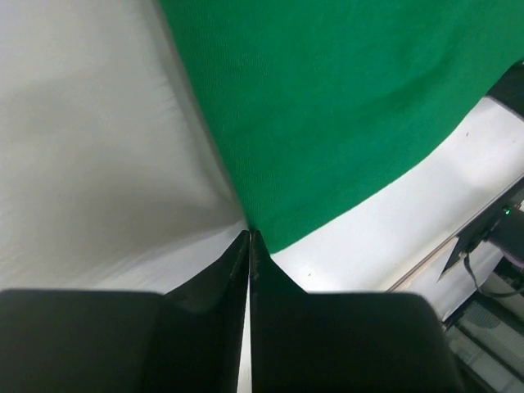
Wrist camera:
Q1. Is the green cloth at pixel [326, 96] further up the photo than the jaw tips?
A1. yes

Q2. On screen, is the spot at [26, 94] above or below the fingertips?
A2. above

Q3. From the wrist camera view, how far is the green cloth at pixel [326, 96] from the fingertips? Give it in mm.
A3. 71

